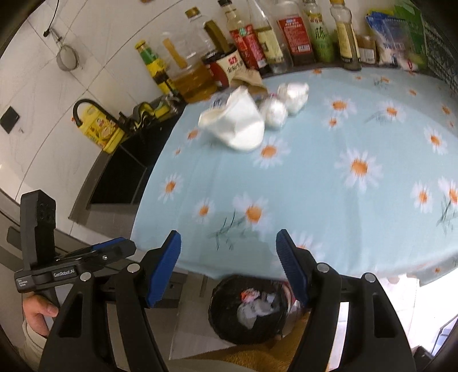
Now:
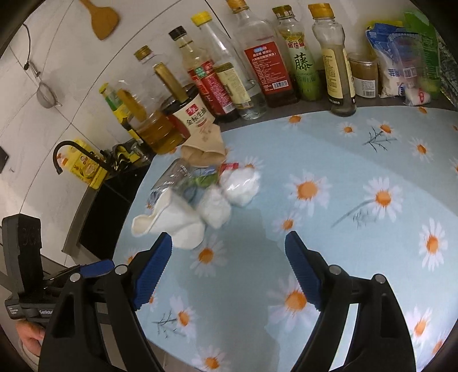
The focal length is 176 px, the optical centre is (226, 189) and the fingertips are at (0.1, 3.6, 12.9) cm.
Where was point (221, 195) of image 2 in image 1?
[280, 101]
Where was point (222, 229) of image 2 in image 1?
[281, 129]
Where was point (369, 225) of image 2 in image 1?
[388, 123]
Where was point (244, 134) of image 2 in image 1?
[278, 80]
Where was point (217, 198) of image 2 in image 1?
[279, 100]
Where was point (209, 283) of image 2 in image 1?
[278, 172]
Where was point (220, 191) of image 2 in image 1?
[278, 99]
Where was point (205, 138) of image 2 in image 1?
[250, 76]
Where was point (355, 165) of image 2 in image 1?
[367, 94]
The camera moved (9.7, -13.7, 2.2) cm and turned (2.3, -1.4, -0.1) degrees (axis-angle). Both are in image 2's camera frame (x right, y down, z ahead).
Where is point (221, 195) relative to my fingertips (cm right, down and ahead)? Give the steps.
In image 1: (280, 101)
Lens distortion: too large to triangulate
Depth by eye ≈ 21.7 cm
Right of the camera = (x - centre x) × depth / focal length = (221 - 226) × 21.7 / 176 = -0.6 cm
Down from the camera = (y - centre y) × depth / focal length = (195 - 189) × 21.7 / 176 = 0.7 cm
From the fingertips = (right, down, depth) - fingertips = (-0.6, 0.7, 21.7) - (0.1, 3.6, 12.9) = (-0.7, -2.9, 8.8) cm
Between the fingers? no
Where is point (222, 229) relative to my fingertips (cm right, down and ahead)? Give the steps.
In image 1: (281, 129)
Lens distortion: small
With the camera's turn undone = (281, 129) rotated by (-2.3, 1.4, 0.1) degrees = (285, 136)
Disparity in y = 136 - 229 = -93 px
Pixels from centre = 136 - 189 = -53 px
Depth = (focal length × move down - pixels from centre × move ahead) / disparity = (176 × (-13.7) - (-53) × 2.2) / (-93) = (-2411.2 - (-116.6)) / (-93) = -2294.6 / (-93) = 24.7 cm
Right of the camera = (x - centre x) × depth / focal length = (222 - 226) × 24.7 / 176 = -0.6 cm
Down from the camera = (y - centre y) × depth / focal length = (229 - 189) × 24.7 / 176 = 5.6 cm
From the fingertips = (right, down, depth) - fingertips = (-0.6, 5.6, 24.7) - (0.1, 3.6, 12.9) = (-0.7, 2.0, 11.8) cm
Between the fingers? no
